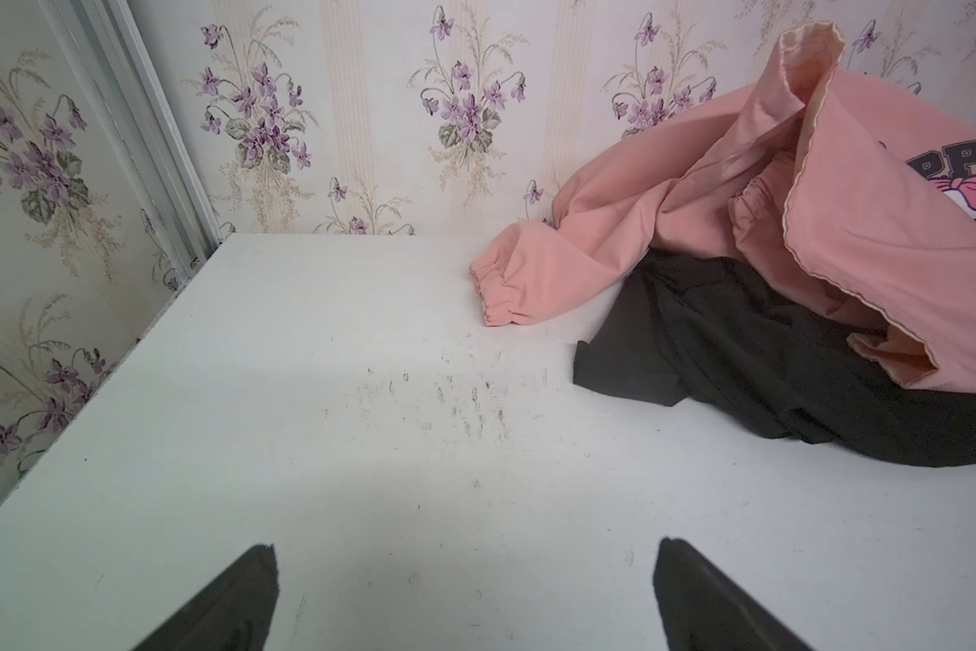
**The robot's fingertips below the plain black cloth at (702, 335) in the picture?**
Yes.

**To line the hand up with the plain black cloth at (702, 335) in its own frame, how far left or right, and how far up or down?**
18.0 cm to the right, then 4.1 cm down.

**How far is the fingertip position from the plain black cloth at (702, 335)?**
27.3 cm.

